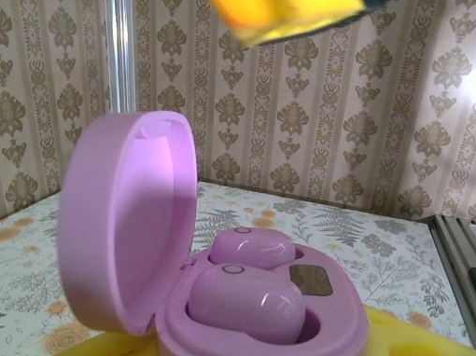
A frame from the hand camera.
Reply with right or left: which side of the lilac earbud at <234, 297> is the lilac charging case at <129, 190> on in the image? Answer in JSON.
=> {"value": "left"}
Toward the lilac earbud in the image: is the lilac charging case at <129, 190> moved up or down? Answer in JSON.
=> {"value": "down"}
